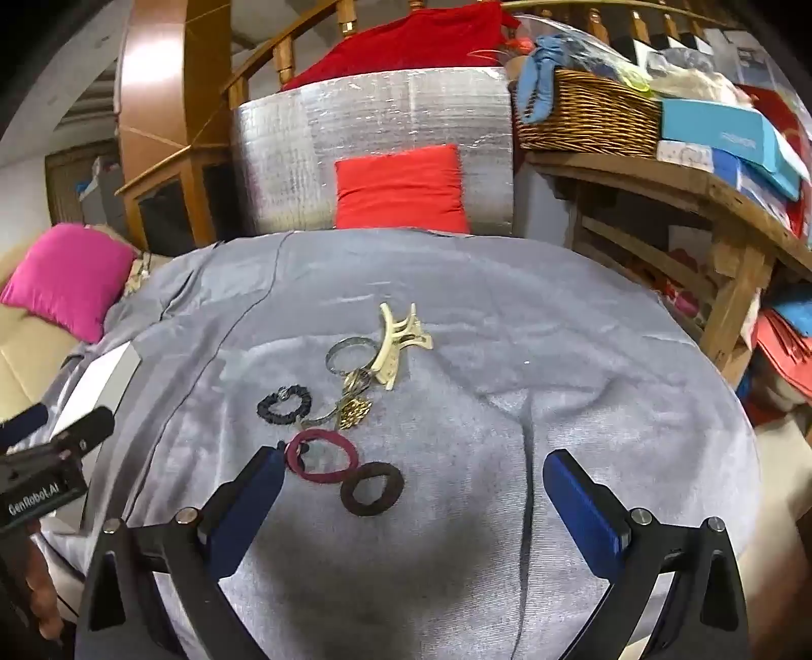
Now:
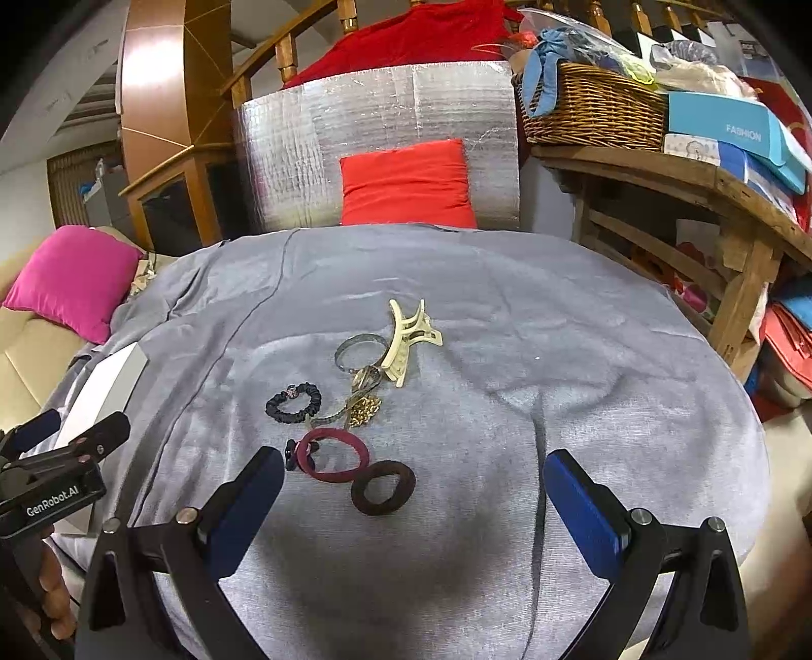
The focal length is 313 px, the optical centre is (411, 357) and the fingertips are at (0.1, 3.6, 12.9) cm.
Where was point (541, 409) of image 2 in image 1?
[530, 412]
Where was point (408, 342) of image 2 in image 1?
[399, 345]
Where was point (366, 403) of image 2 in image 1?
[356, 405]
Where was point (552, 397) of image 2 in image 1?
[542, 401]
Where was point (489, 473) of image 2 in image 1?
[478, 475]
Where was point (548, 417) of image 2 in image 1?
[537, 420]
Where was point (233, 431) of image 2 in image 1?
[224, 432]
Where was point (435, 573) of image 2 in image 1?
[424, 573]
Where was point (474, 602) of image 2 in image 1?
[464, 603]
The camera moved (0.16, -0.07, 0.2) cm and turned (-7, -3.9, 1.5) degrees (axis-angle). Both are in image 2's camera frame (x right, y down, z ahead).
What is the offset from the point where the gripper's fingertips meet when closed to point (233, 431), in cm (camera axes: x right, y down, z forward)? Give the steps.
Same point in image 1: (224, 432)
Lens distortion: too large to triangulate
Depth ≈ 27.1 cm
Right of the camera ≈ -17.9 cm
Down from the camera ≈ 7.5 cm
Offset = (right, down, depth) - fingertips = (-17.9, 7.5, 27.1) - (0.1, 3.6, 12.9) = (-18.0, 3.9, 14.2) cm
If I closed now, would that point be between the fingertips? no
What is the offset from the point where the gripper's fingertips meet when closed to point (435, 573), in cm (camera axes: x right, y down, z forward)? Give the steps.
Same point in image 1: (424, 573)
Lens distortion: too large to triangulate
Depth ≈ 15.8 cm
Right of the camera ≈ 1.4 cm
Down from the camera ≈ 13.3 cm
Offset = (right, down, depth) - fingertips = (1.4, 13.3, 15.8) - (0.1, 3.6, 12.9) = (1.3, 9.7, 2.9) cm
If I closed now, would that point be between the fingertips? no
